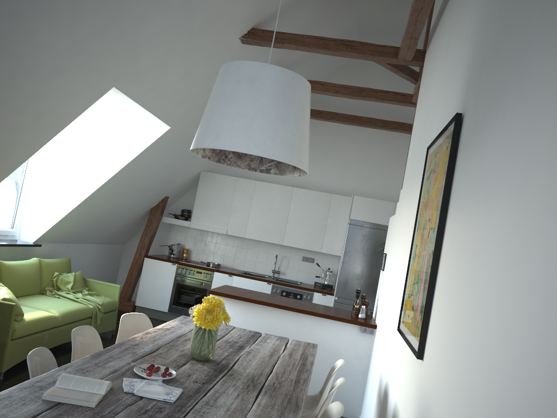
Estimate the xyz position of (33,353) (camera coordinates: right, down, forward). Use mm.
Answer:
(-1176, 693, 2315)

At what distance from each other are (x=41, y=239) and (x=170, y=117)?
86.5 inches

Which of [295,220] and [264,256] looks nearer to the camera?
[295,220]

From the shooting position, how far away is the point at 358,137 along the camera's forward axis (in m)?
7.83

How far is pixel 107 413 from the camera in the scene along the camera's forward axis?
183cm

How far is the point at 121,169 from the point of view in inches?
224

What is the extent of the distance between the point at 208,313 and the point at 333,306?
14.5ft

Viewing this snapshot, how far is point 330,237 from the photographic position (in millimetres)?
7297

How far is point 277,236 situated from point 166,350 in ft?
15.1

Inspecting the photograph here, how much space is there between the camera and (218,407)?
2.11 meters

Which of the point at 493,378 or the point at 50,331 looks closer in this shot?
the point at 493,378

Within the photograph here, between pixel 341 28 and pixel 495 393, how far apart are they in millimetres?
6105

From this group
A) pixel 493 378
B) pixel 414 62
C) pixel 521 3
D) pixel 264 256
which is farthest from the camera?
pixel 264 256

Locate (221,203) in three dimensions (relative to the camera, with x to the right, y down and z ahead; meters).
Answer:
(-0.90, -0.08, 7.56)

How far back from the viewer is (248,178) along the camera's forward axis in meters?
8.01

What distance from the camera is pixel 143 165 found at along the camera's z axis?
6018 millimetres

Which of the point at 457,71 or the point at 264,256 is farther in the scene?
the point at 264,256

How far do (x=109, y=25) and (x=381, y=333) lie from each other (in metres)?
3.26

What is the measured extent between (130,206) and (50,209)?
1.27 metres

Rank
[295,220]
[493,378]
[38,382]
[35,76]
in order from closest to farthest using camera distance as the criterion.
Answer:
[493,378] → [38,382] → [35,76] → [295,220]

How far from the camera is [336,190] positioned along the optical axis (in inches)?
307

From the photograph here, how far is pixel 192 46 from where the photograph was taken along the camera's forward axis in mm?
4531

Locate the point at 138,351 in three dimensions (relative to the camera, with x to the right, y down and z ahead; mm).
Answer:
(-784, 802, 2709)
